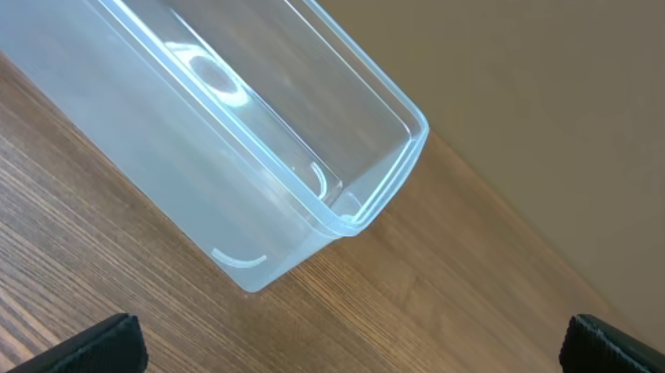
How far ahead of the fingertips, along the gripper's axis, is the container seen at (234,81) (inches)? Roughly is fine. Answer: Something like 12 inches.
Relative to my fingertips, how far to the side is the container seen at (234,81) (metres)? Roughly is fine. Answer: Approximately 0.11 metres left.
